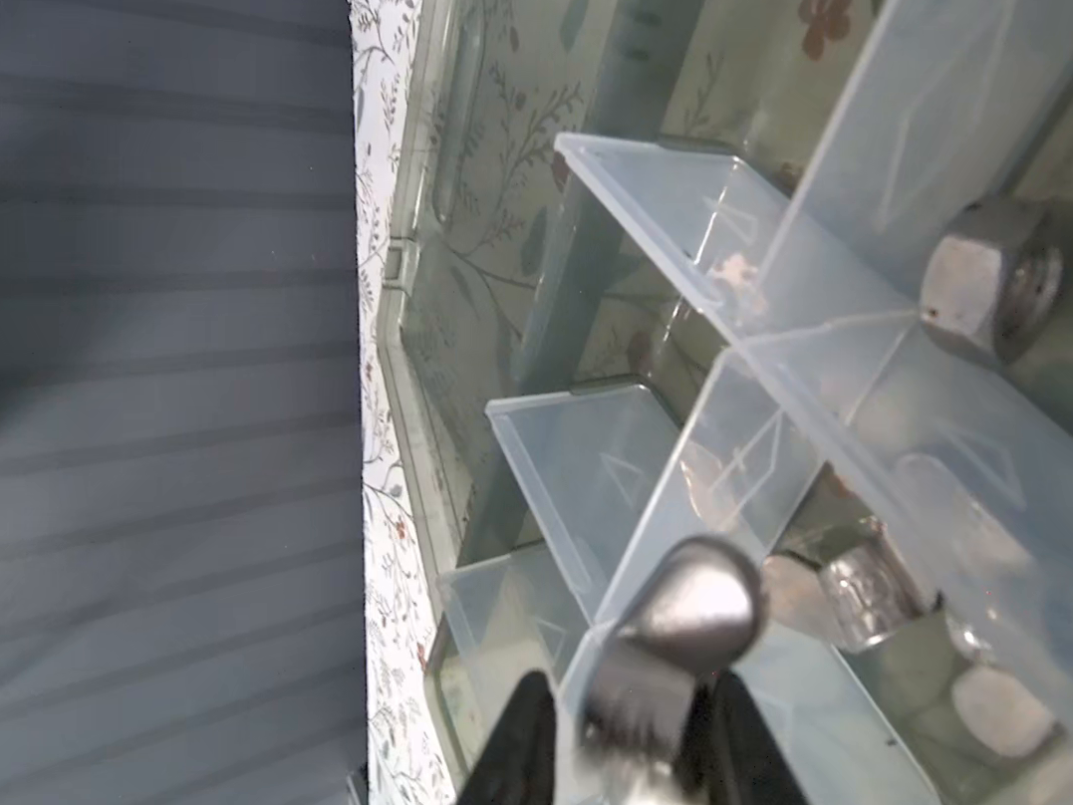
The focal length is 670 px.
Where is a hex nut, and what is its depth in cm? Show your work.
Pixel: (991, 281)
Opposite edges: (961, 351), (1026, 204)
Size in the image = sqrt((1026 - 961)**2 + (351 - 204)**2) = 161 px
Actual size ~ 2.5 cm
Depth = focal length * actual size / size in the image = 670 * 2.5 / 161 = 10.4 cm
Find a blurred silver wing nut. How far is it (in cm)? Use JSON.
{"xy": [670, 632], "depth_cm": 9.5}
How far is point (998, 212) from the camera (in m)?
0.110
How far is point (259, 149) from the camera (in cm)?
50.3
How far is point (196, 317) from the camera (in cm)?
49.7
